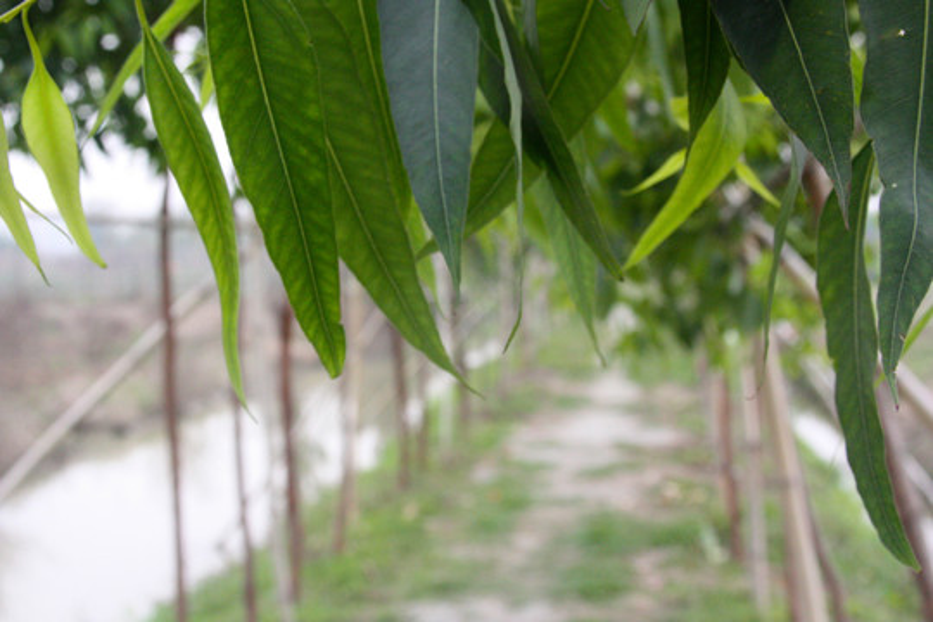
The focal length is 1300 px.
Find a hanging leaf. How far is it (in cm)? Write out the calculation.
Pixel: (856, 353)
Edges: (863, 149), (901, 560)
Size in pixels = √((901 − 863)² + (560 − 149)²) = 413 px
Actual size ≈ 16.0 cm
Depth = focal length × actual size / size in pixels = 1300 × 16.0 / 413 = 50.4 cm
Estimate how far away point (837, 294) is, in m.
0.510
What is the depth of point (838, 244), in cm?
50.6
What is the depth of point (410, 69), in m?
0.439
